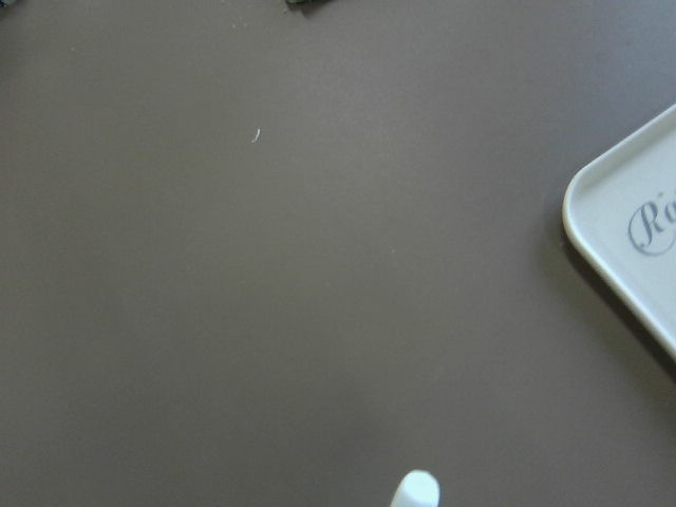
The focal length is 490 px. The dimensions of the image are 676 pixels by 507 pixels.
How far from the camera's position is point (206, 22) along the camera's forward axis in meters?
0.376

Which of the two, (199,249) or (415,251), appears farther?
(199,249)

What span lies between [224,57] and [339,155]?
0.124m

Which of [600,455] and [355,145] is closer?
[600,455]

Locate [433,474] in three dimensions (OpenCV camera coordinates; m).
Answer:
(0.049, 0.116, 0.254)

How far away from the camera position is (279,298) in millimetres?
296

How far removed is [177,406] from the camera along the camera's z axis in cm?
28.4

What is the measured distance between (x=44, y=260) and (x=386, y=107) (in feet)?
0.826

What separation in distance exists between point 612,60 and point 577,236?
0.425ft

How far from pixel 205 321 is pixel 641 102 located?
0.992 ft

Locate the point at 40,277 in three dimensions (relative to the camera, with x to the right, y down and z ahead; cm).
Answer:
(-19.9, 1.7, 32.4)

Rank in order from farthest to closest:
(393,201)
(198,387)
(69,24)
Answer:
(69,24), (393,201), (198,387)

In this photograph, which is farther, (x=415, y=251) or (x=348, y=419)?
(x=415, y=251)

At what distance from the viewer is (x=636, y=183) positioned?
0.286 m

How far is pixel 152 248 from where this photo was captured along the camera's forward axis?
1.048ft

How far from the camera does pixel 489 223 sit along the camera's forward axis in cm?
29.3

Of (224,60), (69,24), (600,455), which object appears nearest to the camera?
(600,455)

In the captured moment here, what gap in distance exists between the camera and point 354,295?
290 millimetres

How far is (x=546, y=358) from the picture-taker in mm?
264

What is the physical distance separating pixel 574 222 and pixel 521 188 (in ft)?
0.119

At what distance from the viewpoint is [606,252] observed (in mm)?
276

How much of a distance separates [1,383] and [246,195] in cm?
19.3

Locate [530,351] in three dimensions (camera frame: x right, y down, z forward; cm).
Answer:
(10.4, 5.4, 26.6)
